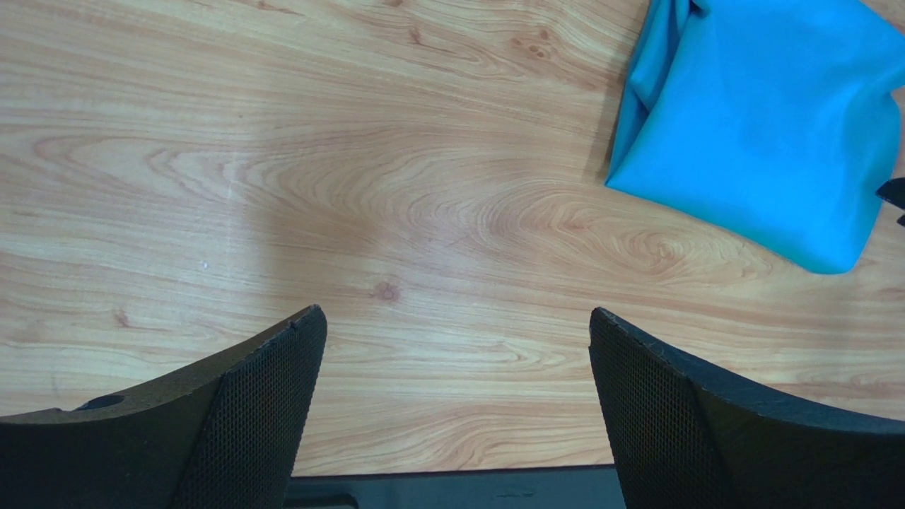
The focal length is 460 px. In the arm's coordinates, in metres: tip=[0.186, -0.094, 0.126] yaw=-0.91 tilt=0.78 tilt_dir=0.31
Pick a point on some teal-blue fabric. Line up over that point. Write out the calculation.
Teal-blue fabric: pixel (755, 145)
Going straight down, the gripper lands at: (388, 261)
Gap right in the picture ≈ 0.236 m
Gap up in the picture ≈ 0.071 m
Picture right, in the arm's axes = (cos(yaw), sin(yaw)) = (cos(-0.91), sin(-0.91)) = (0.614, -0.790)
Picture up, in the arm's axes = (-sin(yaw), cos(yaw)) = (0.790, 0.614)
Move = gap right × picture right + gap up × picture up = 0.236 × (0.614, -0.790) + 0.071 × (0.790, 0.614) = (0.201, -0.143) m
New position = tip + move = (0.186, -0.094) + (0.201, -0.143) = (0.387, -0.237) m
Distance to move = √(0.201² + (-0.143)²) = 0.247 m
Lined up before the move (within 0.02 m)? 0.247 ≥ 0.02, so no
